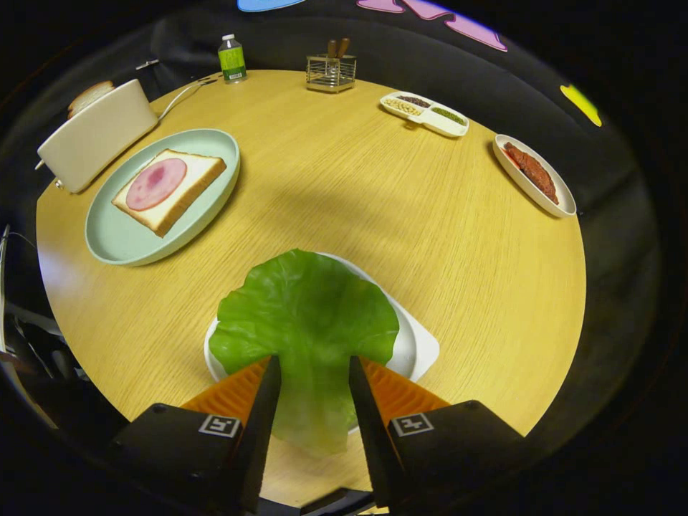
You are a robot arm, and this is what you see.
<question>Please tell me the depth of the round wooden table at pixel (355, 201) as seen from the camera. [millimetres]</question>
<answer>Roughly 229 mm.</answer>
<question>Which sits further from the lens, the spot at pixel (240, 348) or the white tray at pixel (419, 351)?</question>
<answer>The white tray at pixel (419, 351).</answer>
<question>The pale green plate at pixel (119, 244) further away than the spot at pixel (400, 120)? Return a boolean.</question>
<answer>False</answer>
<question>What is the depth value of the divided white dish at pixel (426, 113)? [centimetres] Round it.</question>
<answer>Roughly 31 cm.</answer>
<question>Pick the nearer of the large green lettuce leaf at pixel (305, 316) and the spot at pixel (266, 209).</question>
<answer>The large green lettuce leaf at pixel (305, 316).</answer>
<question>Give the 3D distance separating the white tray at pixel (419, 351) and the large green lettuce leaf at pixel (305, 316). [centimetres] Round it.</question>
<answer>Roughly 9 cm.</answer>
